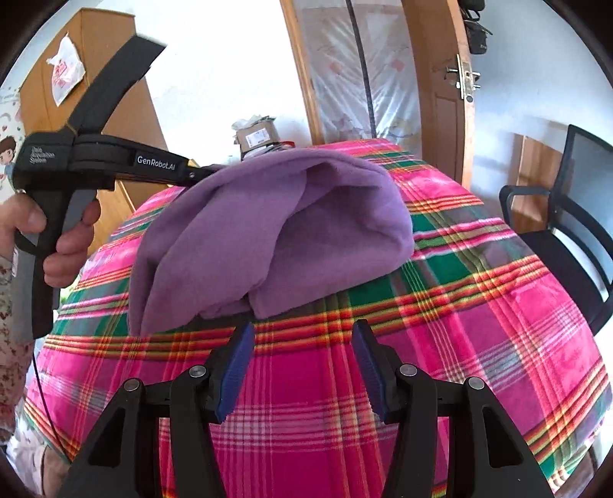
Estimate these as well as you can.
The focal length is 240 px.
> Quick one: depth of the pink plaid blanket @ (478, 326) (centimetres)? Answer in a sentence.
In this image, the depth of the pink plaid blanket @ (478, 326) is roughly 14.0 centimeters.
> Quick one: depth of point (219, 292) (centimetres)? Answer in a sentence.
In this image, the depth of point (219, 292) is roughly 13.2 centimeters.
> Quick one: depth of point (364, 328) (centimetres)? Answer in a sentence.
In this image, the depth of point (364, 328) is roughly 10.6 centimeters.
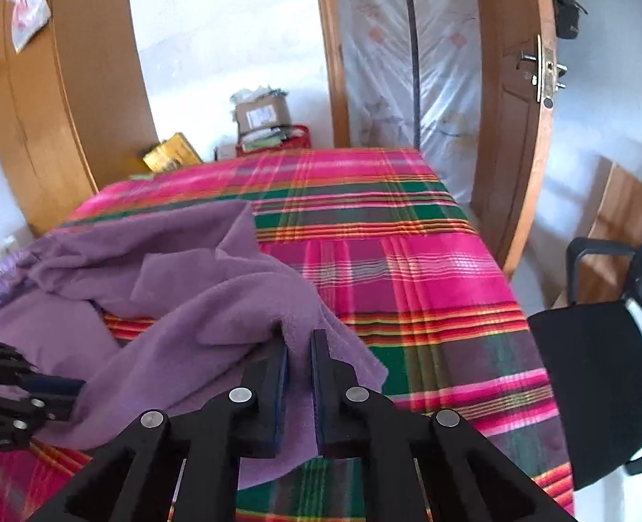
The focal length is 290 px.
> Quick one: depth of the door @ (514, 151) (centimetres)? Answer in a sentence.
In this image, the depth of the door @ (514, 151) is roughly 75.5 centimeters.
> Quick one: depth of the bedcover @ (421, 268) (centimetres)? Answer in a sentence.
In this image, the depth of the bedcover @ (421, 268) is roughly 24.9 centimeters.
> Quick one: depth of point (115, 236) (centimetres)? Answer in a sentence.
In this image, the depth of point (115, 236) is roughly 24.4 centimeters.
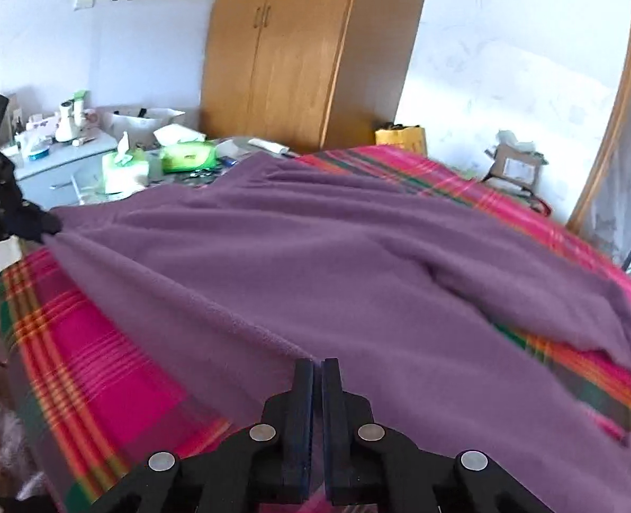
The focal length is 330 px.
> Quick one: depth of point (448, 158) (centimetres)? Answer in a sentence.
In this image, the depth of point (448, 158) is roughly 138.4 centimeters.
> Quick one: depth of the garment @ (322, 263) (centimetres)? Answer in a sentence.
In this image, the depth of the garment @ (322, 263) is roughly 23.5 centimeters.
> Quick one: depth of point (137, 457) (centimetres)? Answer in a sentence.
In this image, the depth of point (137, 457) is roughly 11.6 centimeters.
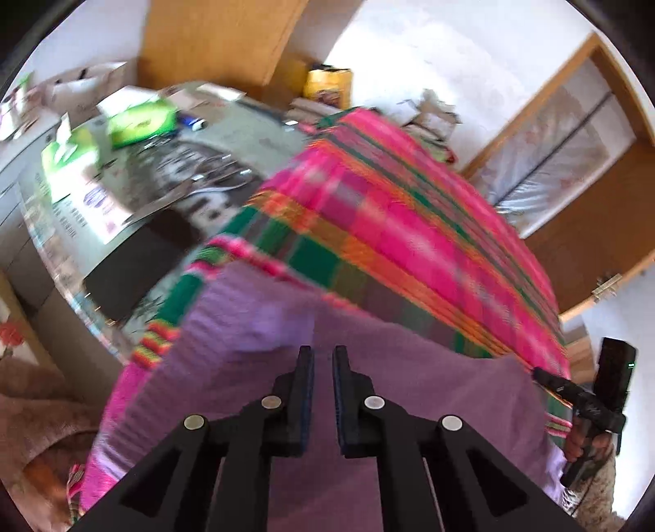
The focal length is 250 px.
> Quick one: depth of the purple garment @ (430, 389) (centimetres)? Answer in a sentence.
In this image, the depth of the purple garment @ (430, 389) is roughly 15.2 centimeters.
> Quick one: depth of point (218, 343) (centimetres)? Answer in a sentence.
In this image, the depth of point (218, 343) is roughly 11.3 centimeters.
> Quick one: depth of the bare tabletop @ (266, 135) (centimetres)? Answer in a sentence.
In this image, the depth of the bare tabletop @ (266, 135) is roughly 44.5 centimeters.
